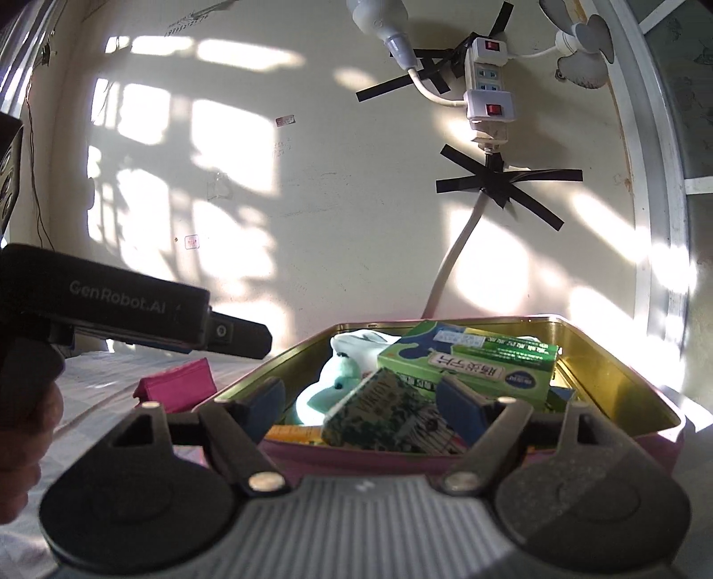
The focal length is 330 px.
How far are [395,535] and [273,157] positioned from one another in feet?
1.707

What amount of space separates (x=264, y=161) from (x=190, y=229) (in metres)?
0.178

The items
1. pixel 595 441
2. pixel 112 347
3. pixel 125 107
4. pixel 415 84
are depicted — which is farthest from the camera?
pixel 112 347

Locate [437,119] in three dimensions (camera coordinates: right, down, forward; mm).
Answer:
(104, -269, 416)

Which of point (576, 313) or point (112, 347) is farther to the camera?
point (112, 347)

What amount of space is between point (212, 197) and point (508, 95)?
476mm

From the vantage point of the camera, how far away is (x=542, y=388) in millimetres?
181

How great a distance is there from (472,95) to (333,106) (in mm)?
208

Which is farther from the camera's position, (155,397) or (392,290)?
(392,290)

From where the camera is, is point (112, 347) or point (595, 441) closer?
point (595, 441)

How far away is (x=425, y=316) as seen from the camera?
1.561ft

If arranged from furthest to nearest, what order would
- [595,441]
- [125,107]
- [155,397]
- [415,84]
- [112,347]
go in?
[112,347] > [125,107] > [415,84] > [155,397] > [595,441]

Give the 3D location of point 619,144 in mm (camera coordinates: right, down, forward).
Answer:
(410, -262, 369)

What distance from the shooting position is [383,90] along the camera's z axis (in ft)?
1.373

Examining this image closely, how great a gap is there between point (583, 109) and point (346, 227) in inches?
17.07

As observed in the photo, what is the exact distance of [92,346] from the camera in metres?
0.615

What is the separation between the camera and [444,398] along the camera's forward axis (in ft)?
0.398

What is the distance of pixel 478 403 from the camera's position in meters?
0.098

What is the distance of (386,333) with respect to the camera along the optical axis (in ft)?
1.443

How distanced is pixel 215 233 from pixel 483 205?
423 mm

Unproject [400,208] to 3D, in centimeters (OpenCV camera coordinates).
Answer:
(5.0, -13.9, 45.2)

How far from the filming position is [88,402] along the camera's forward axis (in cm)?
33.9

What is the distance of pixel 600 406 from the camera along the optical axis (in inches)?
9.34
